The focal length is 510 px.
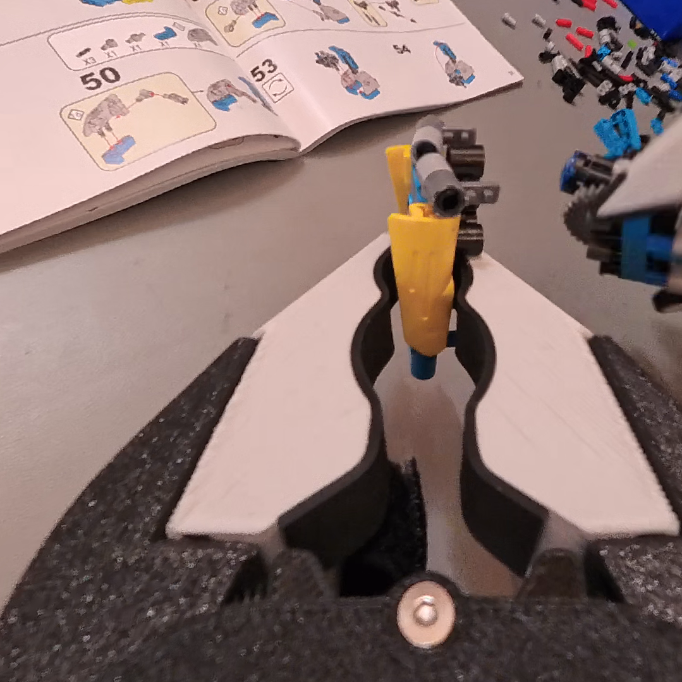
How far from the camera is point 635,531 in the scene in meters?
0.06

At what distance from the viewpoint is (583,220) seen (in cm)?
15.5

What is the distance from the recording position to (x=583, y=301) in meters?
0.24

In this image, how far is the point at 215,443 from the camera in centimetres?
8.1

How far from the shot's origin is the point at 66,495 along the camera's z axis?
0.16 m

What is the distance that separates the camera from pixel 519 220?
0.26 m

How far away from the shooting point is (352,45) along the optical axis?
0.26 meters
